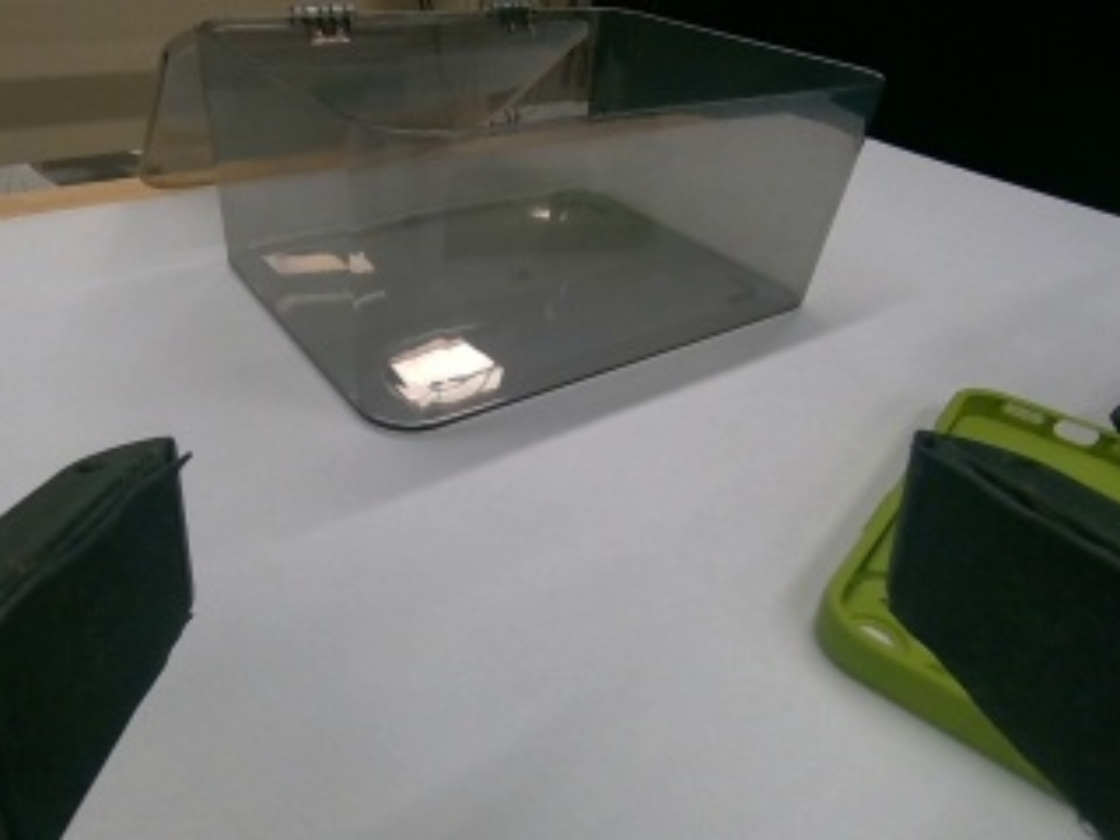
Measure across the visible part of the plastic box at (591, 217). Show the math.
Physical size ≈ 25.0 cm
Edge pixels: (225, 217), (831, 217)
Size in pixels = 831 − 225 = 606 px
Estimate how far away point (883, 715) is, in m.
0.18
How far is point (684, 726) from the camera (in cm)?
17.2
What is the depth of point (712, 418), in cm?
27.1
